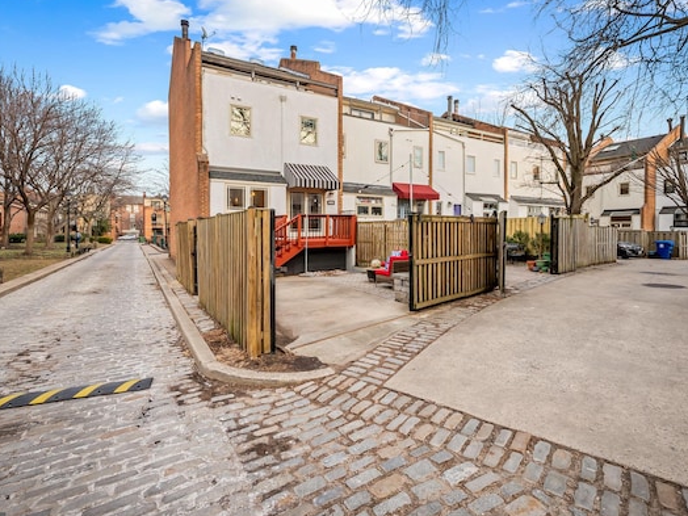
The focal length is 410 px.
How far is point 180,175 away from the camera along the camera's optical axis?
75.0 feet

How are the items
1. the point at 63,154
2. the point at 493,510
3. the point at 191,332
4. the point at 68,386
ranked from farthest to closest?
the point at 63,154
the point at 191,332
the point at 68,386
the point at 493,510

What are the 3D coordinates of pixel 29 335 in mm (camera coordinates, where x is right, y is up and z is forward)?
(-5258, -1293, 6646)

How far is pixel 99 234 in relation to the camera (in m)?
72.3

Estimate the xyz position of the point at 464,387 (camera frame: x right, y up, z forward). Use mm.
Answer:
(1222, -1326, 4156)

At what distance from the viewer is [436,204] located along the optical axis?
27.3 meters

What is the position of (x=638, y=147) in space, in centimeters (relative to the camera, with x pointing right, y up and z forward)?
(2851, 1068, 4012)

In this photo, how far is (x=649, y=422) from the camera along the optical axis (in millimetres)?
3387

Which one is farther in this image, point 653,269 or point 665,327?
point 653,269

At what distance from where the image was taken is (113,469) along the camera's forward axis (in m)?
2.80

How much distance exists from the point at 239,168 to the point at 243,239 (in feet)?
47.4

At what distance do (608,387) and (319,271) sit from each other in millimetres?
12401

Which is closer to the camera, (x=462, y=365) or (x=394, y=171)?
(x=462, y=365)

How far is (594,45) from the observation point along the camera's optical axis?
15.8 feet

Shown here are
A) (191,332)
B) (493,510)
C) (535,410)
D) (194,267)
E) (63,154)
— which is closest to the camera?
(493,510)

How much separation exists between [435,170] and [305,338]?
2330 centimetres

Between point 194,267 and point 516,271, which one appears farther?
point 516,271

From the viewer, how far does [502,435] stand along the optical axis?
10.5 feet

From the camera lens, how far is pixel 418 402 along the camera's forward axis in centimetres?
384

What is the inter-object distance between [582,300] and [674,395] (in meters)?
5.41

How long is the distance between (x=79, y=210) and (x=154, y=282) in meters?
32.7

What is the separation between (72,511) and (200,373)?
8.03ft

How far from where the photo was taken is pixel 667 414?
3524 mm
